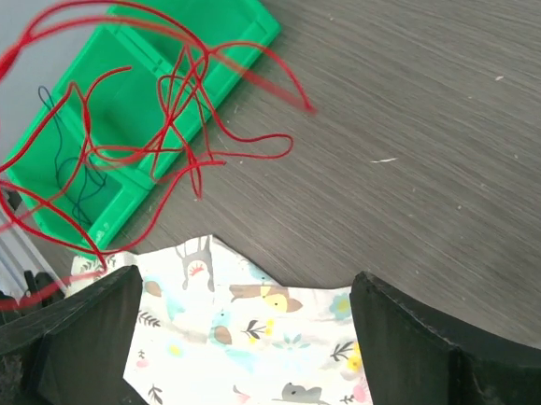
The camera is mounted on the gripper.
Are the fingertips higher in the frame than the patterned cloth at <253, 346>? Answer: yes
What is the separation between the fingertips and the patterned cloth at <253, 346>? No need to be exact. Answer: 27 cm
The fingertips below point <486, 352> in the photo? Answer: no
